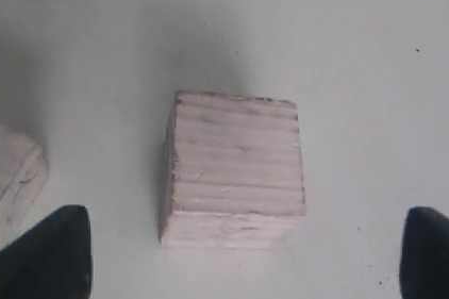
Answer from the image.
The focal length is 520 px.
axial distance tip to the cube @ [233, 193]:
6.2 centimeters
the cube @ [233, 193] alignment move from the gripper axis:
0.3 centimeters left, 2.5 centimeters down
